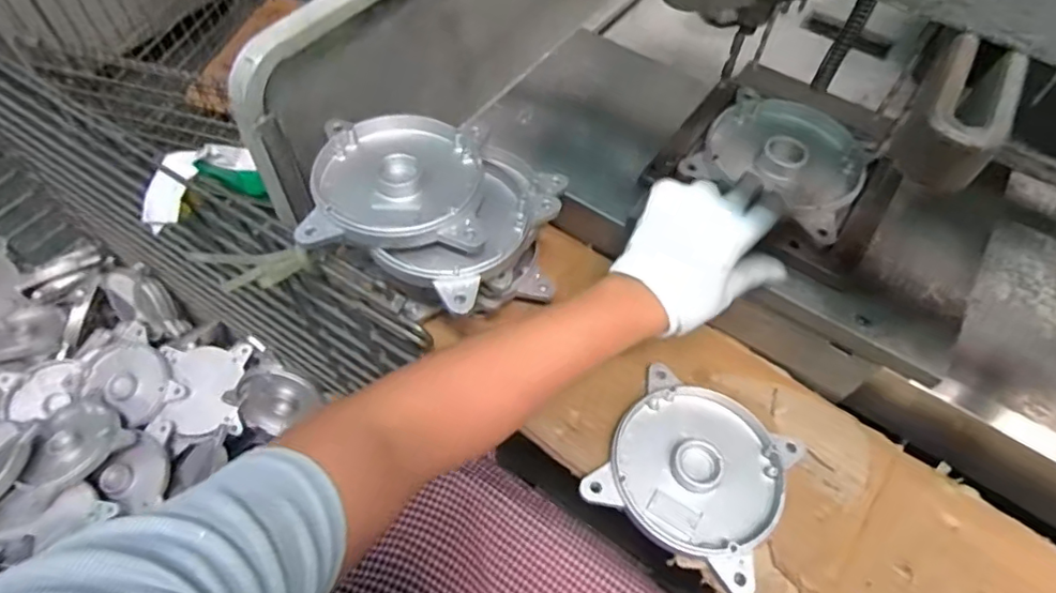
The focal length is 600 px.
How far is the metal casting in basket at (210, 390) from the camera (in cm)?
92.9
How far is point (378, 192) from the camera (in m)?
0.49
